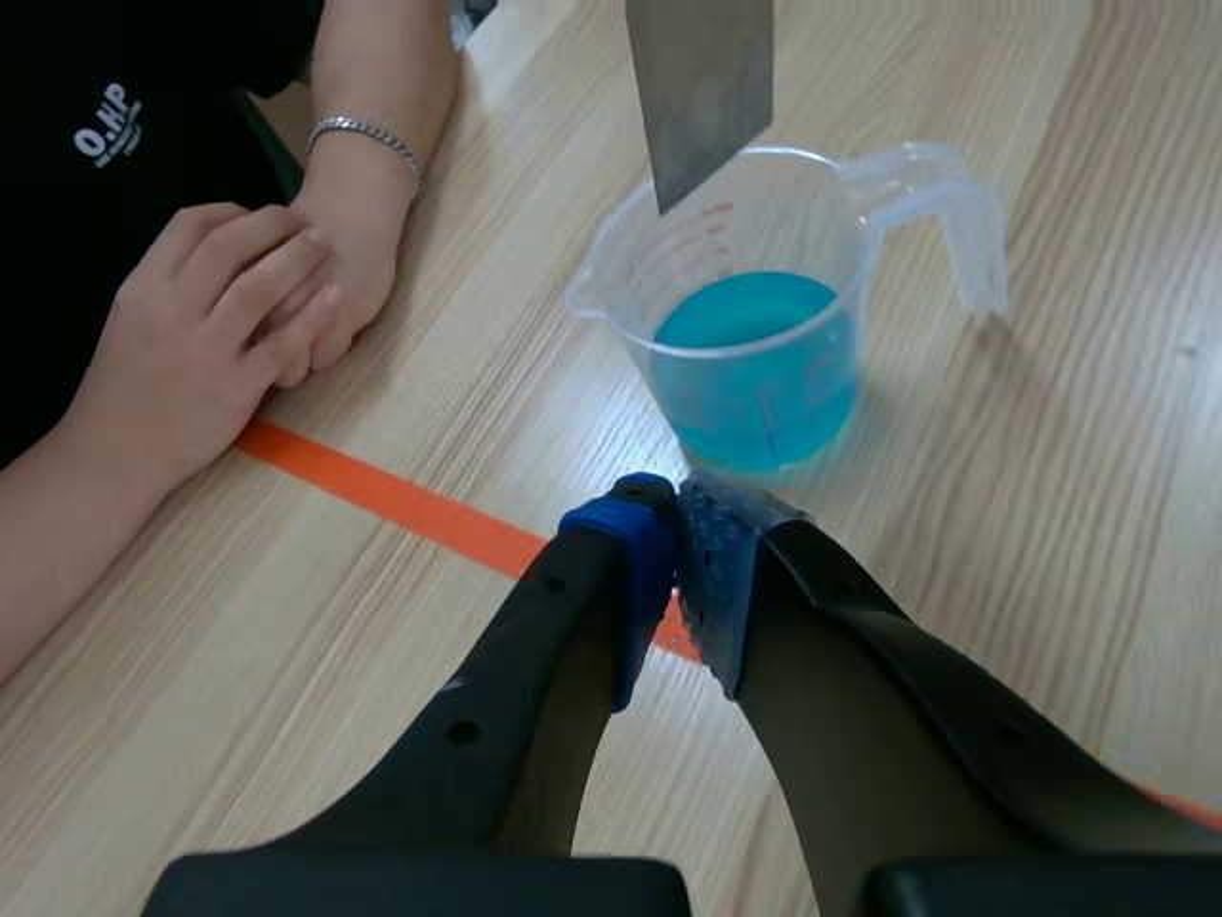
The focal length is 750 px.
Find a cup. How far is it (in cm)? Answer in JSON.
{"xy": [764, 251], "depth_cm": 28.6}
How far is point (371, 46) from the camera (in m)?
0.451
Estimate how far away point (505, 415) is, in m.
0.342
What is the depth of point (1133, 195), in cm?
30.5
